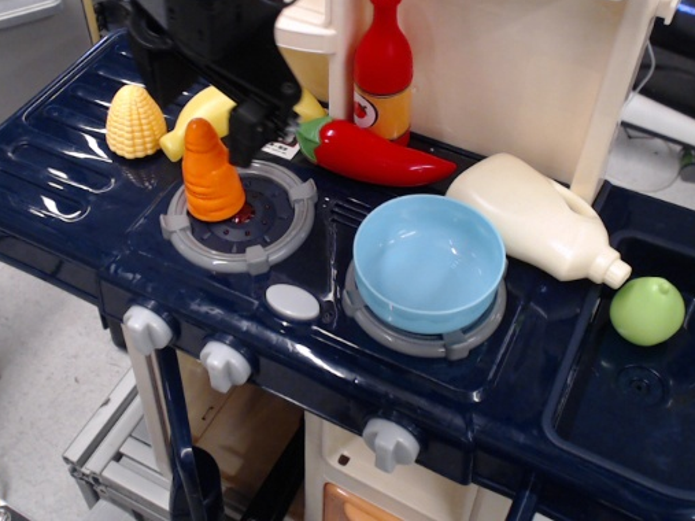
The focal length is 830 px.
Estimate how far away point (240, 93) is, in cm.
36.0
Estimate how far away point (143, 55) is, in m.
0.375
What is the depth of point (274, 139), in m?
0.398
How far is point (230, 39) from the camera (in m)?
0.342
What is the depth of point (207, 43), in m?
0.335
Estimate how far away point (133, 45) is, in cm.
37.5
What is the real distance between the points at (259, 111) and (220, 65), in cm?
2.5
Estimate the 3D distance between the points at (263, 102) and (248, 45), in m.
0.024
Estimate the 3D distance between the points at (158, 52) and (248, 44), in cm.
4.9
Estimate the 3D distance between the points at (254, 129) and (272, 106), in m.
0.012
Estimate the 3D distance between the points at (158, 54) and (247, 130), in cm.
5.7
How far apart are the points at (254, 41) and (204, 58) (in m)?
0.022
